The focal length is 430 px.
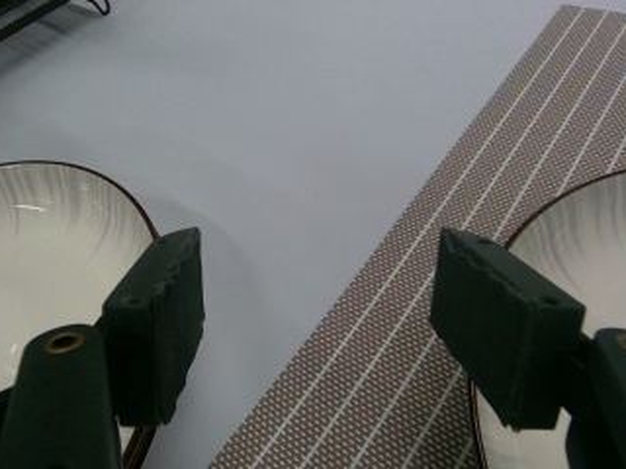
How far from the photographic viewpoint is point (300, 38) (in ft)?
0.953

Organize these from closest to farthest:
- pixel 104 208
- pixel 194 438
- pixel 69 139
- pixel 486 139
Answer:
pixel 194 438 < pixel 104 208 < pixel 486 139 < pixel 69 139

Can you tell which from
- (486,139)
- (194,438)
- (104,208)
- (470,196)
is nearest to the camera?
(194,438)

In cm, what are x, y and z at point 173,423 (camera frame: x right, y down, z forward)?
(-5.0, 6.8, 14.8)

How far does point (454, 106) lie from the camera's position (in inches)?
9.17

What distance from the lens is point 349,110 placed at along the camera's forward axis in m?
0.240

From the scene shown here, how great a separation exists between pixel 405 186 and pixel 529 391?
0.140m

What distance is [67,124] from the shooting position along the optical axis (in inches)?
10.27

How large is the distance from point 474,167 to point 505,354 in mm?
147

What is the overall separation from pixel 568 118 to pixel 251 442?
0.688 ft

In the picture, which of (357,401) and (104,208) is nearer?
(357,401)

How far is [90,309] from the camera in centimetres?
16.3

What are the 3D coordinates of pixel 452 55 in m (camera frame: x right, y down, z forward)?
(0.083, -0.107, 0.261)

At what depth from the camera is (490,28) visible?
274 mm

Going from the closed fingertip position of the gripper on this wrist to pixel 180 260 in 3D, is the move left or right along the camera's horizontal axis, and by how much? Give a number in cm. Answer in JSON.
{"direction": "left", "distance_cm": 2.6}

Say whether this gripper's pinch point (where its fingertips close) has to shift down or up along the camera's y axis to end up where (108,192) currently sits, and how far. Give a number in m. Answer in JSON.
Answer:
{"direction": "up", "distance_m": 0.023}

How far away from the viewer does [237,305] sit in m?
0.174

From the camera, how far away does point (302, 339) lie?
16.3cm

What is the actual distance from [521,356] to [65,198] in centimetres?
18.4

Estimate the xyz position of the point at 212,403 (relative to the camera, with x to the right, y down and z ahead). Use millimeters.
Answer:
(-37, 61, 151)

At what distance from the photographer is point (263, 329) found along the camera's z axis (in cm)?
16.7

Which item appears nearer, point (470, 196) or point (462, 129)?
point (470, 196)

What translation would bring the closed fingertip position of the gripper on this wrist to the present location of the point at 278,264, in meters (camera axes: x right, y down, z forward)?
(-0.015, 0.007, 0.071)

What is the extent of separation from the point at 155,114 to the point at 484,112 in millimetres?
189

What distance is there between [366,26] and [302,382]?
24.1 cm

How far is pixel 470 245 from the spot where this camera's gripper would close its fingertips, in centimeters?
4.1
